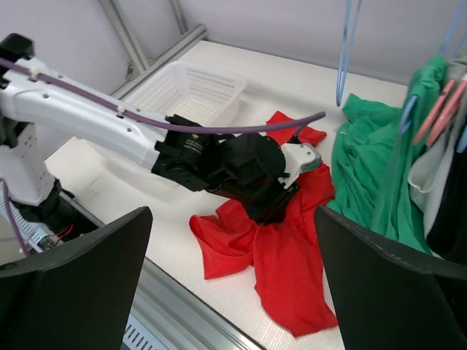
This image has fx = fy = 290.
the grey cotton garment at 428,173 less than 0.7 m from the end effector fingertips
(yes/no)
Yes.
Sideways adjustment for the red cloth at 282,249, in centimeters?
Right by 8.3 cm.
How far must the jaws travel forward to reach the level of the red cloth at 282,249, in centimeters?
13.2 cm.
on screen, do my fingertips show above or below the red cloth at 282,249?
Above.
